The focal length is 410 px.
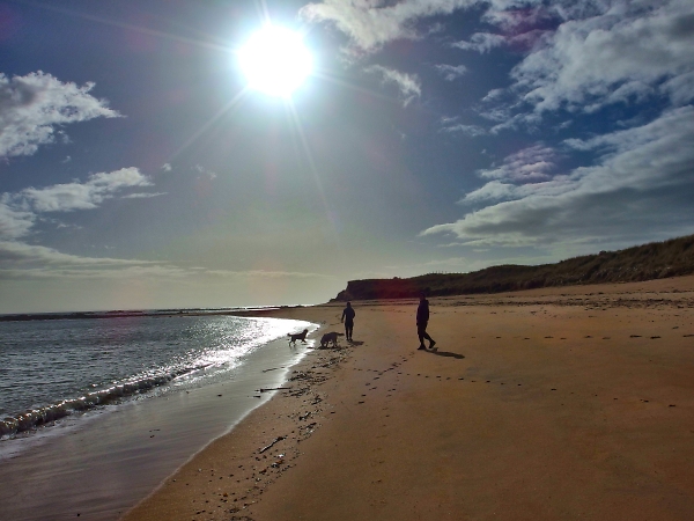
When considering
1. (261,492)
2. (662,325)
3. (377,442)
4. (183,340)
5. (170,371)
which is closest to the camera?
(261,492)

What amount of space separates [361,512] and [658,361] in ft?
24.0

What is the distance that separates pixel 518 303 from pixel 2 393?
30.9m

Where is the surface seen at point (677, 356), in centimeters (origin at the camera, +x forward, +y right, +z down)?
(837, 681, 197)

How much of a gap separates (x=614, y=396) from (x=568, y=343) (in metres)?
5.37

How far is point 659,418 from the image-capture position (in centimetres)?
533

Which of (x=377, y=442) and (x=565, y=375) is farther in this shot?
(x=565, y=375)

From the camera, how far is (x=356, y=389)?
9734 millimetres

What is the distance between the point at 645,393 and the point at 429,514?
4657mm

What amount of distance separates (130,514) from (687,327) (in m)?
13.9

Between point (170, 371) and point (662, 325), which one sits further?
point (170, 371)

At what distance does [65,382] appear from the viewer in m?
15.4

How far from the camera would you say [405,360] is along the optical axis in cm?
1316

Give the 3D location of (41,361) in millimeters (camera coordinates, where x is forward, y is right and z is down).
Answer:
(22953, -17300, 5723)

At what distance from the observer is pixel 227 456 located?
627 cm

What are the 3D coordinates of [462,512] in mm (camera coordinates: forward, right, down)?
(3840, 1089, 2380)

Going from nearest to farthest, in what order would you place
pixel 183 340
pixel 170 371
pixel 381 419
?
1. pixel 381 419
2. pixel 170 371
3. pixel 183 340

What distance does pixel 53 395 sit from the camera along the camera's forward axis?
13016mm

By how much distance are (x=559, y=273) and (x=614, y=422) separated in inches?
2145

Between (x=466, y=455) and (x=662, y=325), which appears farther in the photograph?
(x=662, y=325)

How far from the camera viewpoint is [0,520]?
16.2 ft

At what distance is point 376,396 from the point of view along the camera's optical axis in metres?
8.77

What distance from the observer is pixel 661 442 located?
15.3ft
